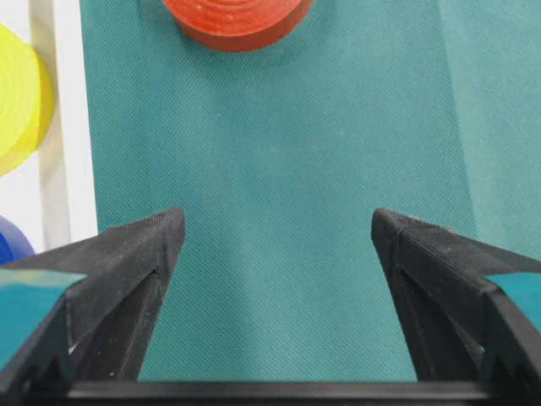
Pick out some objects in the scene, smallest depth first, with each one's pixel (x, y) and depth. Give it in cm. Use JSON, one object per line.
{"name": "red round object", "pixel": [234, 25], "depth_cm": 23.3}
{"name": "yellow round object", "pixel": [26, 90], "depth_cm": 23.5}
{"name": "white tray", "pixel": [50, 197], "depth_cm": 24.8}

